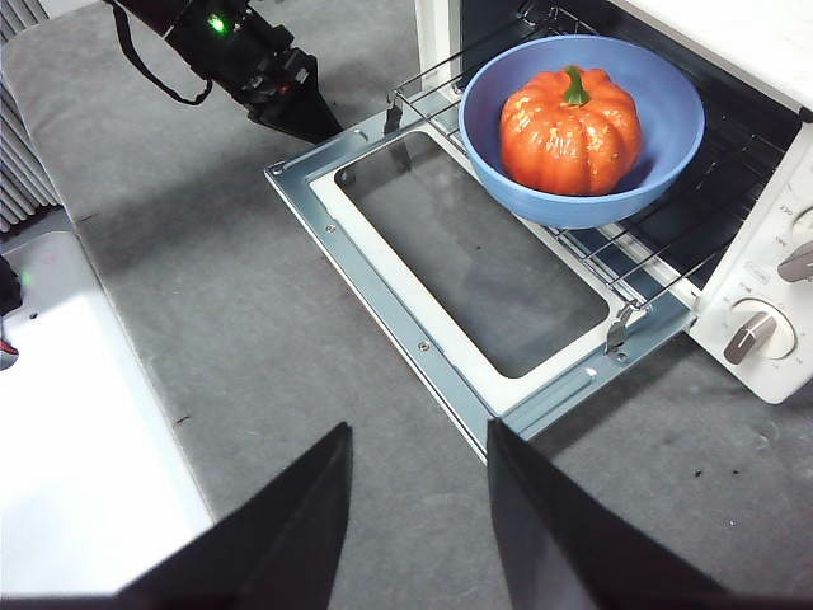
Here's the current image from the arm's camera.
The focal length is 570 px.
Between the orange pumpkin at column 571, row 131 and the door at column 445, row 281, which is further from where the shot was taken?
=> The door
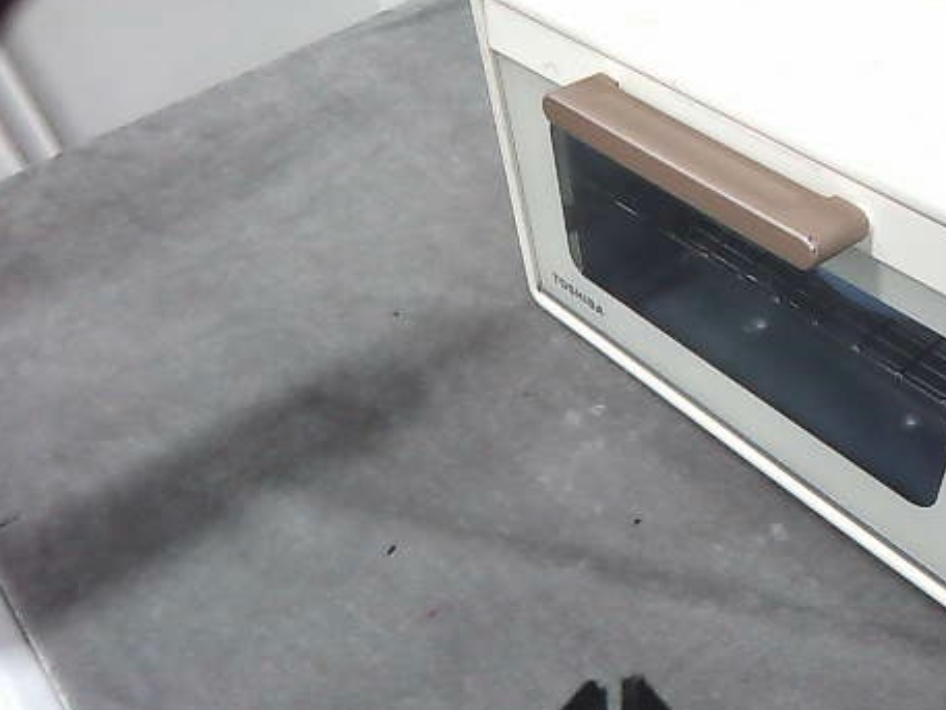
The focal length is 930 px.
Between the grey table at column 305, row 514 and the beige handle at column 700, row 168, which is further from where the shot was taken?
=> The grey table
